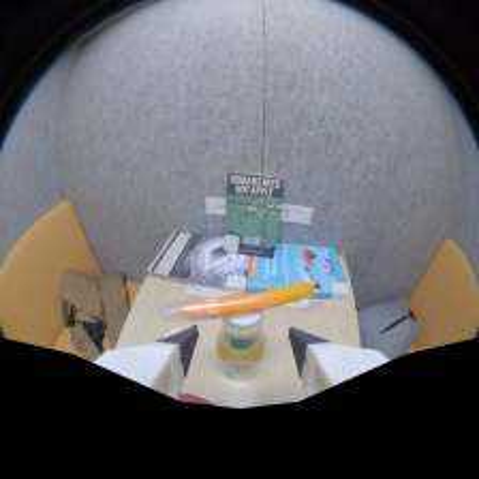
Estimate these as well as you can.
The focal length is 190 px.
If the picture were flipped upside down, would the upright sign be above the small bottle at column 242, row 347? Answer in JSON.
Answer:
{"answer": "no"}
If the screen darkens row by row starting at the bottom, which of the blue booklet or the small bottle at column 242, row 347 goes dark first? Answer in JSON.
Answer:
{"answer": "the small bottle"}
Tallying items from right to left across the image, does the dark magazine get tallied before the blue booklet? Answer in JSON.
Answer:
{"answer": "no"}
Would shifting the dark magazine a little to the left in the picture bring it closer to the blue booklet there? Answer in JSON.
Answer:
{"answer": "no"}
